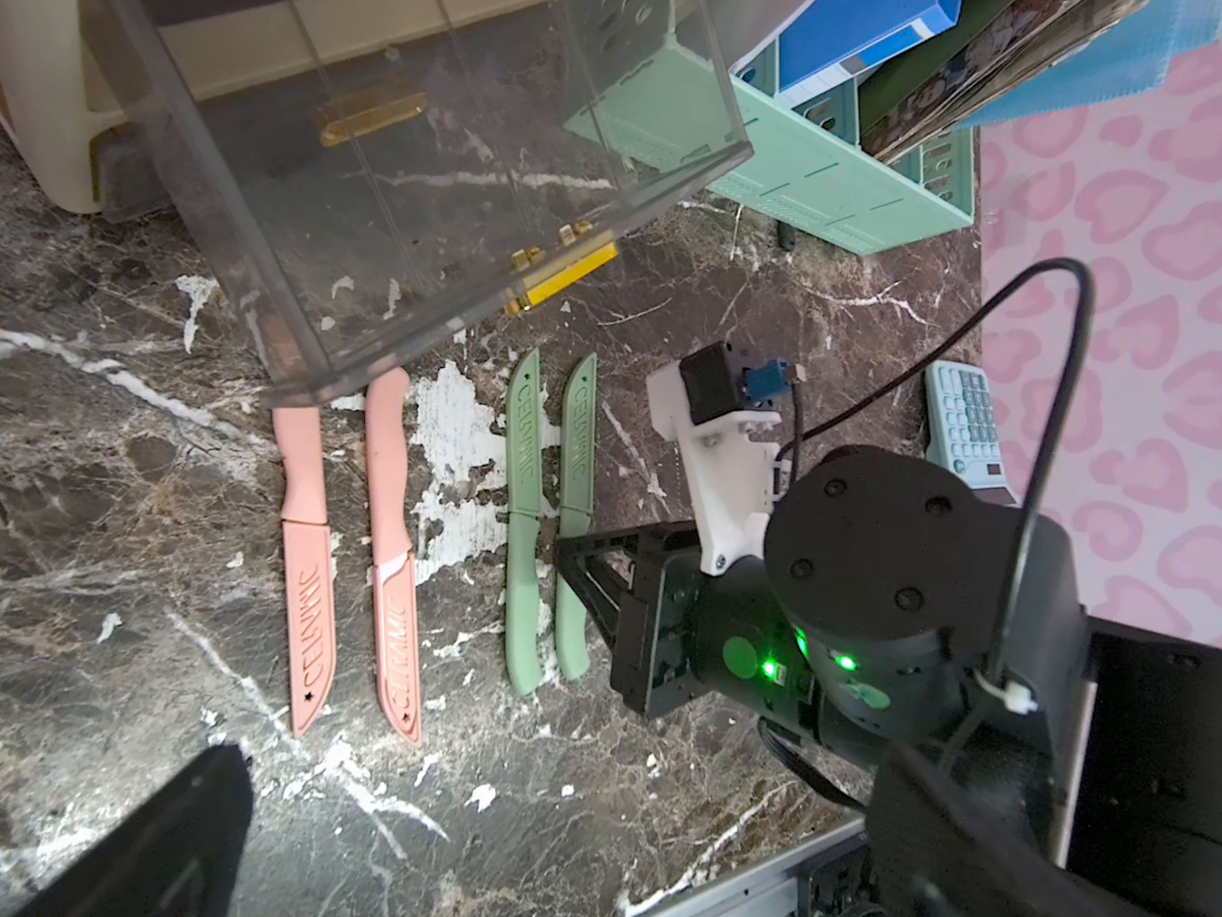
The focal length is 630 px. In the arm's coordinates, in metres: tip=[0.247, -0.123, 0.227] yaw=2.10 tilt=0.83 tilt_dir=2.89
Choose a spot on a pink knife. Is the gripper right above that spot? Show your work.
Pink knife: pixel (386, 447)
Spot straight below the gripper: (244, 585)
Error right in the picture ~ 0.056 m
Error up in the picture ~ 0.055 m
Picture right, in the arm's axes = (cos(yaw), sin(yaw)) = (cos(2.10), sin(2.10)) = (-0.505, 0.863)
Picture up, in the arm's axes = (-sin(yaw), cos(yaw)) = (-0.863, -0.505)
Move = error right * picture right + error up * picture up = 0.056 * (-0.505, 0.863) + 0.055 * (-0.863, -0.505) = (-0.076, 0.021) m
New position = tip + move = (0.247, -0.123) + (-0.076, 0.021) = (0.171, -0.102) m
Distance to move = sqrt((-0.076)**2 + 0.021**2) = 0.079 m
Lined up (within 0.02 m)? 0.079 >= 0.02, so no
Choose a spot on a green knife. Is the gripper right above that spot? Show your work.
Green knife: pixel (524, 388)
Spot straight below the gripper: (244, 585)
Error right in the picture ~ 0.134 m
Error up in the picture ~ 0.086 m
Picture right, in the arm's axes = (cos(yaw), sin(yaw)) = (cos(2.10), sin(2.10)) = (-0.505, 0.863)
Picture up, in the arm's axes = (-sin(yaw), cos(yaw)) = (-0.863, -0.505)
Move = error right * picture right + error up * picture up = 0.134 * (-0.505, 0.863) + 0.086 * (-0.863, -0.505) = (-0.142, 0.072) m
New position = tip + move = (0.247, -0.123) + (-0.142, 0.072) = (0.105, -0.051) m
Distance to move = sqrt((-0.142)**2 + 0.072**2) = 0.159 m
Lined up (within 0.02 m)? 0.159 >= 0.02, so no
